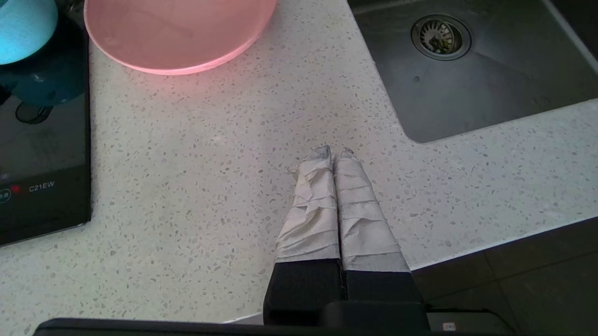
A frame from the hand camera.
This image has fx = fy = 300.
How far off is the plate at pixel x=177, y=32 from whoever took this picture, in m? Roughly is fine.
0.35 m from the camera.
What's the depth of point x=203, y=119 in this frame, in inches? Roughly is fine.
Somewhere near 11 in.
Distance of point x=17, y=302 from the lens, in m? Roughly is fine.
I'd estimate 0.23 m.
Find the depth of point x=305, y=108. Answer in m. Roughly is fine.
Its depth is about 0.29 m.
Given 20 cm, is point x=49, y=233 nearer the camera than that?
no
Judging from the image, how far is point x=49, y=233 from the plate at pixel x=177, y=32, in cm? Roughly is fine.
It's about 24 cm.
